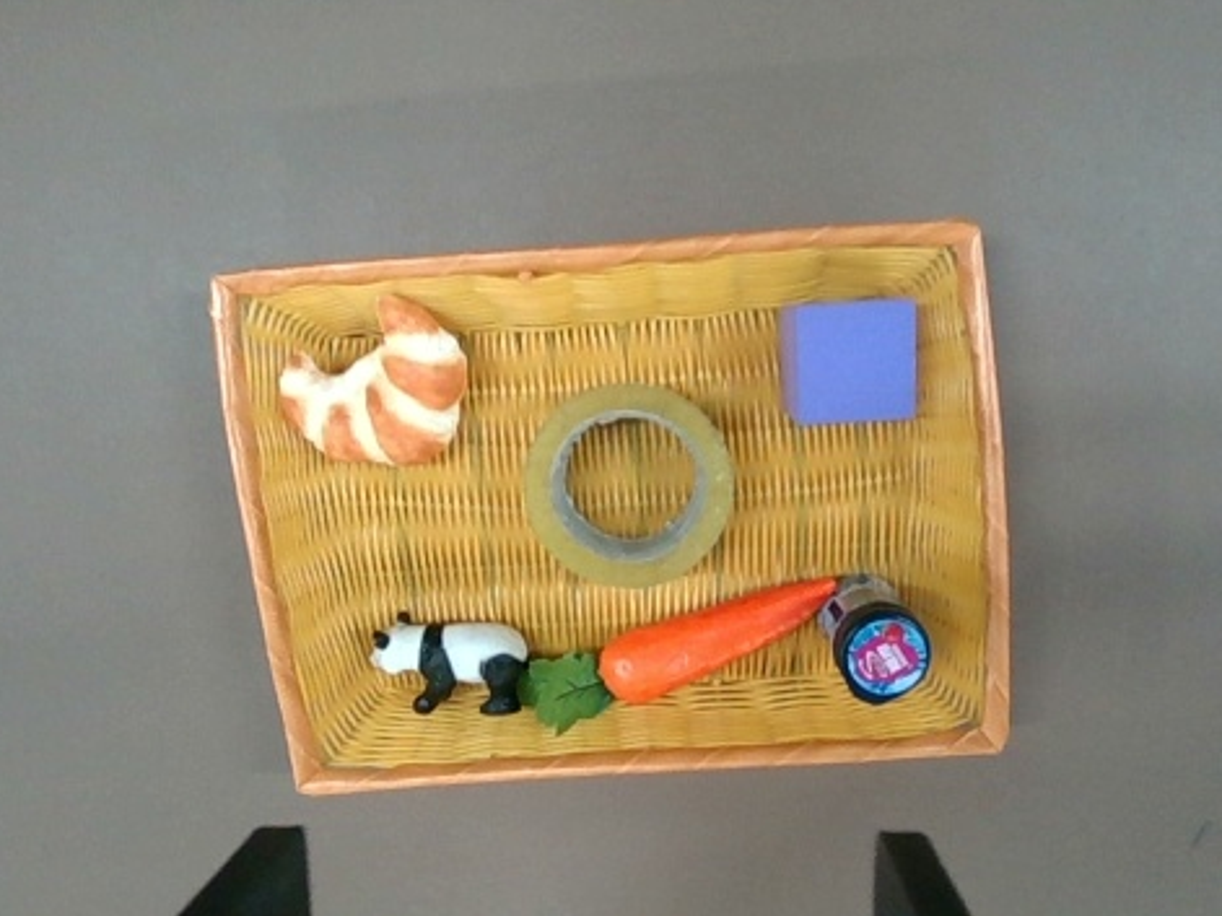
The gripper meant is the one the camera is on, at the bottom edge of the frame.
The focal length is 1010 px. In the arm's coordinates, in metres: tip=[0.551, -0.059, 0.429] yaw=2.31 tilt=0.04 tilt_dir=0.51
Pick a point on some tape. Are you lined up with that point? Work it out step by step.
Tape: at (634, 486)
Where the gripper would land: (644, 525)
Gap right in the image ~ -0.005 m
Gap up in the image ~ 0.022 m
Image right, in the arm's axes = (cos(yaw), sin(yaw)) = (cos(2.31), sin(2.31)) = (-0.674, 0.739)
Image up, in the arm's axes = (-sin(yaw), cos(yaw)) = (-0.739, -0.674)
Move = gap right * image right + gap up * image up = -0.005 * (-0.674, 0.739) + 0.022 * (-0.739, -0.674) = (-0.013, -0.019) m
Target = tip + move = (0.551, -0.059) + (-0.013, -0.019) = (0.538, -0.078) m
Distance to move = sqrt((-0.013)**2 + (-0.019)**2) = 0.023 m
Lined up (within 0.02 m)? 0.023 >= 0.02, so no
